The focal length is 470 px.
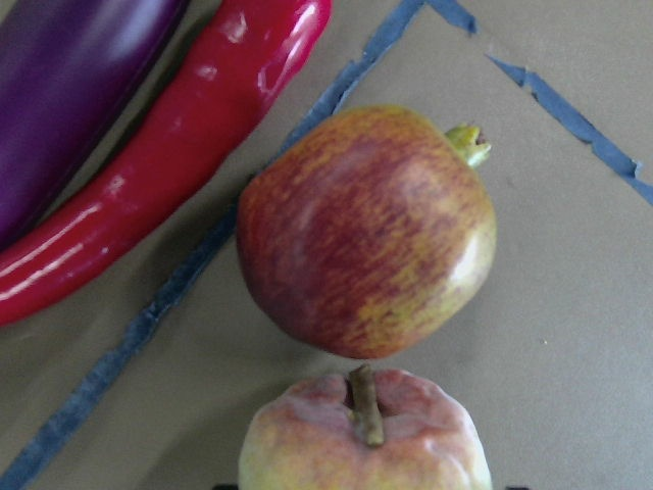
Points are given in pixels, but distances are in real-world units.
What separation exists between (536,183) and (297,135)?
104 millimetres

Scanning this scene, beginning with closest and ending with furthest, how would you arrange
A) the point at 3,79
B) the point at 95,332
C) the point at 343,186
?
the point at 343,186 → the point at 3,79 → the point at 95,332

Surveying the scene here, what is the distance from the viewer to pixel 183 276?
0.174 metres

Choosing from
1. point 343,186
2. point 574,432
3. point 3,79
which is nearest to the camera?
point 343,186

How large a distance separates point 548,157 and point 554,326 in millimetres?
72

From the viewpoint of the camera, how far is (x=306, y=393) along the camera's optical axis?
146mm

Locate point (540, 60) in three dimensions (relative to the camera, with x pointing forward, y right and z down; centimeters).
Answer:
(20.7, 9.3, -8.0)

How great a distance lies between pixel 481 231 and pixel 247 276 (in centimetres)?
6.7

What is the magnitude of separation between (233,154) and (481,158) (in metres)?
0.090

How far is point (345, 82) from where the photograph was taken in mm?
190

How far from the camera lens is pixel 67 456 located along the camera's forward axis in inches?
6.43

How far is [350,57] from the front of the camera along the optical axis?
19.2 centimetres

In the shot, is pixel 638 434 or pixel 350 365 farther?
pixel 638 434

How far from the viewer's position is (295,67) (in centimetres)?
17.2

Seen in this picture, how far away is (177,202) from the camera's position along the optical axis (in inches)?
6.49

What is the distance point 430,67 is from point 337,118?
0.280 ft

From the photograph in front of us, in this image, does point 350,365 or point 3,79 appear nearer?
point 3,79

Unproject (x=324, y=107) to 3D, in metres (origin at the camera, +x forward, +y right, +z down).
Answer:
(0.188, -0.001, -0.054)

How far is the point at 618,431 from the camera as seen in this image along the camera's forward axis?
7.98 inches

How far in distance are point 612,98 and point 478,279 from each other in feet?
0.464

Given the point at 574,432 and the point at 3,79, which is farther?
the point at 574,432

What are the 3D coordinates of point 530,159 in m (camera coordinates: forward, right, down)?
(0.203, 0.087, -0.036)

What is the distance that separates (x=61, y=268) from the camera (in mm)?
149
